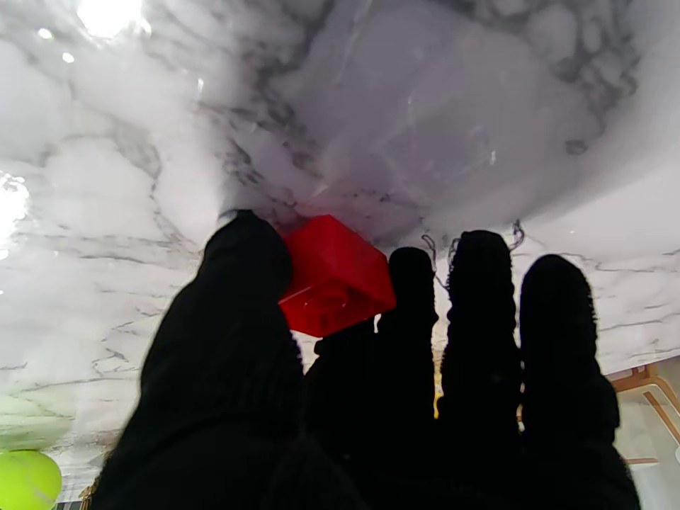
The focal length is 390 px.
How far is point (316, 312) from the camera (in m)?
0.110
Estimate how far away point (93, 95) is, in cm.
7.3
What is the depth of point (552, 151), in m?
0.106
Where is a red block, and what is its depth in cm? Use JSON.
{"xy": [335, 277], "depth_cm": 9.9}
